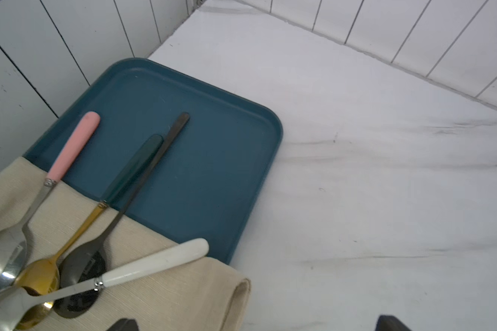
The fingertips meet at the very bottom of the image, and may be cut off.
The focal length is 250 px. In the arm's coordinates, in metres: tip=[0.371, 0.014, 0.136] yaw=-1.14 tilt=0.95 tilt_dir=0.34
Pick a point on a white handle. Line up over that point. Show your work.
White handle: at (186, 252)
Spot straight below the gripper: (228, 324)
Offset right in the picture ≈ -0.039 m
Offset up in the picture ≈ 0.054 m
Picture right, in the arm's axes = (cos(yaw), sin(yaw)) = (cos(-1.14), sin(-1.14)) = (0.418, -0.909)
Picture up, in the arm's axes = (-sin(yaw), cos(yaw)) = (0.909, 0.418)
Move = offset right × picture right + offset up × picture up = -0.039 × (0.418, -0.909) + 0.054 × (0.909, 0.418) = (0.033, 0.058) m
Target = tip + move = (0.371, 0.014) + (0.033, 0.058) = (0.404, 0.072) m
Distance to move = √(0.033² + 0.058²) = 0.067 m
Already lined up (within 0.02 m)? 0.067 ≥ 0.02, so no
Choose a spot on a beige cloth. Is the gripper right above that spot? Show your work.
Beige cloth: at (186, 303)
Spot straight below the gripper: (228, 324)
Offset right in the picture ≈ -0.036 m
Offset up in the picture ≈ 0.015 m
Picture right, in the arm's axes = (cos(yaw), sin(yaw)) = (cos(-1.14), sin(-1.14)) = (0.418, -0.909)
Picture up, in the arm's axes = (-sin(yaw), cos(yaw)) = (0.909, 0.418)
Move = offset right × picture right + offset up × picture up = -0.036 × (0.418, -0.909) + 0.015 × (0.909, 0.418) = (-0.001, 0.039) m
Target = tip + move = (0.371, 0.014) + (-0.001, 0.039) = (0.370, 0.053) m
Distance to move = √((-0.001)² + 0.039²) = 0.039 m
Lined up (within 0.02 m)? 0.039 ≥ 0.02, so no
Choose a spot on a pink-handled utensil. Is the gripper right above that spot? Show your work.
Pink-handled utensil: at (1, 259)
Spot straight below the gripper: (228, 324)
Offset right in the picture ≈ -0.188 m
Offset up in the picture ≈ 0.047 m
Picture right, in the arm's axes = (cos(yaw), sin(yaw)) = (cos(-1.14), sin(-1.14)) = (0.418, -0.909)
Picture up, in the arm's axes = (-sin(yaw), cos(yaw)) = (0.909, 0.418)
Move = offset right × picture right + offset up × picture up = -0.188 × (0.418, -0.909) + 0.047 × (0.909, 0.418) = (-0.036, 0.191) m
Target = tip + move = (0.371, 0.014) + (-0.036, 0.191) = (0.335, 0.205) m
Distance to move = √((-0.036)² + 0.191²) = 0.194 m
Lined up (within 0.02 m)? 0.194 ≥ 0.02, so no
